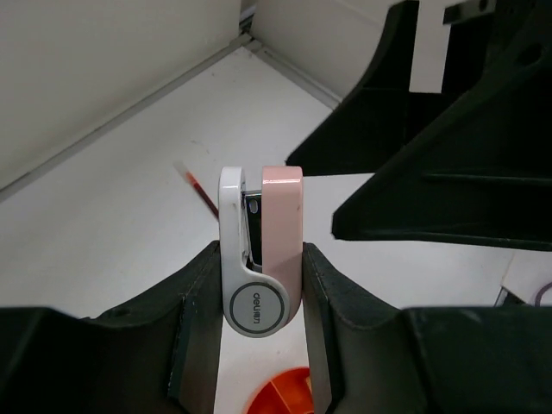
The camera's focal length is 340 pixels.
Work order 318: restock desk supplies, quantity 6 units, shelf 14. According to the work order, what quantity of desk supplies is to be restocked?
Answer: The quantity to be restocked is 6 units.
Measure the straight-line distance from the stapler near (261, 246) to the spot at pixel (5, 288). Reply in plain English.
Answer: The distance is about 49.7 cm.
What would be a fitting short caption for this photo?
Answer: Gripper holding a pink and white gadget
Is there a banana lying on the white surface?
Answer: No
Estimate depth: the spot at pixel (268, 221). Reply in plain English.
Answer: Around 12.1 cm.
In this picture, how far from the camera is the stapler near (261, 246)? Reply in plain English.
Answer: About 12.3 cm.
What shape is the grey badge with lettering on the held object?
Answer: Round
